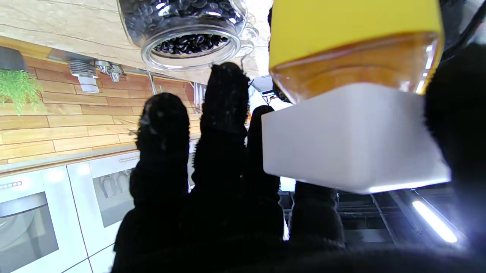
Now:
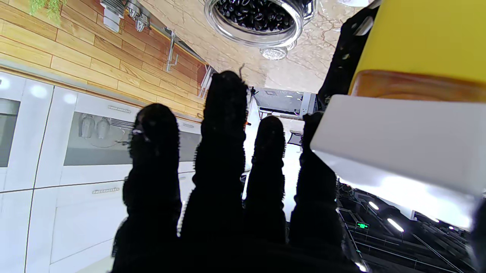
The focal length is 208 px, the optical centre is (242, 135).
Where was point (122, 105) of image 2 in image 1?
[131, 154]
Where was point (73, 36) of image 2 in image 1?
[62, 115]
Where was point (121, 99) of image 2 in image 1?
[128, 149]
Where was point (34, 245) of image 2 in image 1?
out of view
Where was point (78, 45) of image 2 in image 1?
[70, 120]
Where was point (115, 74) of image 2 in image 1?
[112, 129]
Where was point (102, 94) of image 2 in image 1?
[109, 153]
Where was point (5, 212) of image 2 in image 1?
out of view
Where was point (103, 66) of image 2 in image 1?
[99, 128]
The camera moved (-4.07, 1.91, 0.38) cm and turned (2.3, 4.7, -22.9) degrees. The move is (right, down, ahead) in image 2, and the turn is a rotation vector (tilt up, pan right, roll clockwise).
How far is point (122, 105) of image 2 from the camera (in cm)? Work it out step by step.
Same point in image 1: (131, 154)
Lens distortion: small
With the camera's turn undone = (131, 154) rotated by (-2.3, -4.7, 22.9) degrees = (108, 113)
Disparity in x = 108 − 122 = -14 px
Pixels from centre = 108 − 242 = -134 px
Depth = (focal length × move right − pixels from centre × move ahead) ÷ disparity = (208 × (-4.07) − (-134) × 0.38) ÷ (-14) = (-846.56 − (-50.92)) ÷ (-14) = -795.64 ÷ (-14) = 56.8 cm
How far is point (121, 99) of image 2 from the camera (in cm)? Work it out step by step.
Same point in image 1: (128, 149)
Lens distortion: small
With the camera's turn undone = (128, 149) rotated by (-2.3, -4.7, 22.9) degrees = (107, 107)
Disparity in x = 107 − 121 = -14 px
Pixels from centre = 107 − 242 = -135 px
Depth = (focal length × move right − pixels from centre × move ahead) ÷ disparity = (208 × (-4.07) − (-135) × 0.38) ÷ (-14) = (-846.56 − (-51.3)) ÷ (-14) = -795.26 ÷ (-14) = 56.8 cm
